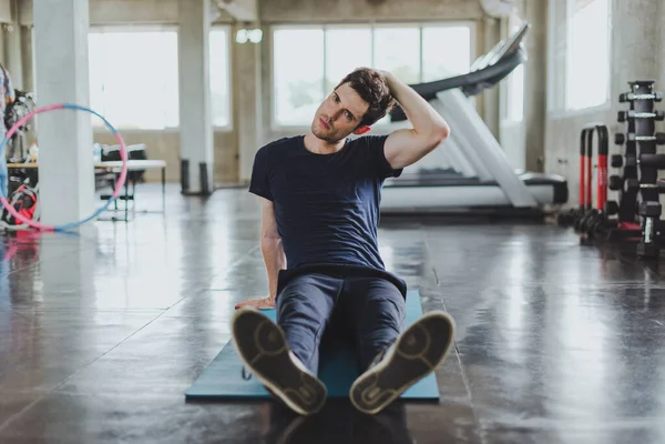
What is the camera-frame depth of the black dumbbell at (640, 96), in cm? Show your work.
Opposite edges: (619, 97), (661, 96)
True size parallel to the image plane ≈ 29.6 cm
Size in the image = √((661 - 619)² + (97 - 96)²) = 42 px
Focal length ≈ 840 px
Distance = focal length · true size / size in the image = 840 · 29.6 / 42 = 592.0 cm
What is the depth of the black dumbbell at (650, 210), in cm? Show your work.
Opposite edges: (638, 209), (661, 209)
True size parallel to the image plane ≈ 15.2 cm
Size in the image = 661 - 638 = 23 px
Distance = focal length · true size / size in the image = 840 · 15.2 / 23 = 555.1 cm
